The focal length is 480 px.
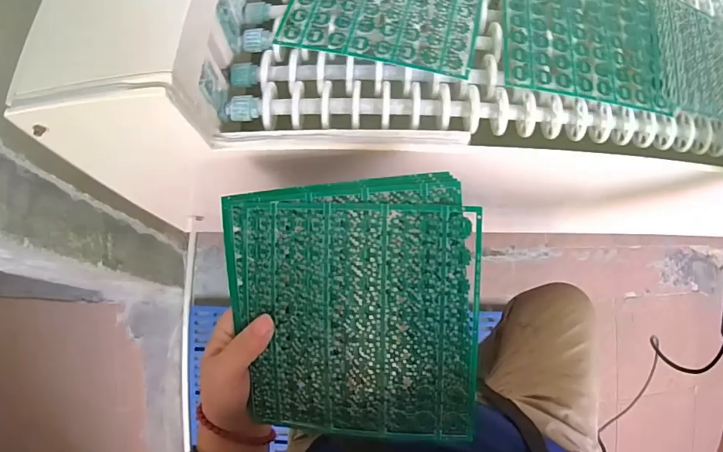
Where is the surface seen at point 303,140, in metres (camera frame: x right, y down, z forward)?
(-0.046, -0.065, 0.360)

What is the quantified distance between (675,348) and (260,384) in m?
1.337

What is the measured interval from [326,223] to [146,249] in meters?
0.886

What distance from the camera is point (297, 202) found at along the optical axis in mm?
325

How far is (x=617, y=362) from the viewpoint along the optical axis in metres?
1.178

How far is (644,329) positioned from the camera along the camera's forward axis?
117.4cm

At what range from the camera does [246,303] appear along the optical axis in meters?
0.333

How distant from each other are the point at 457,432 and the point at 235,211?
222mm

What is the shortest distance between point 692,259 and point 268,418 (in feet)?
4.737

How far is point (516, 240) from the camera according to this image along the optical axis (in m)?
1.255

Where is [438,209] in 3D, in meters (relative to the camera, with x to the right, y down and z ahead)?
(0.050, -0.011, 0.308)

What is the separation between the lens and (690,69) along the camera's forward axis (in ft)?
1.187

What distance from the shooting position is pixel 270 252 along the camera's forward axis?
12.91 inches

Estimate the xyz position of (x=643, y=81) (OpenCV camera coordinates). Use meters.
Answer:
(0.253, -0.137, 0.364)

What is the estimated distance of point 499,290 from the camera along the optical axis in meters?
1.312

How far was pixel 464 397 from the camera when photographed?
0.302 m
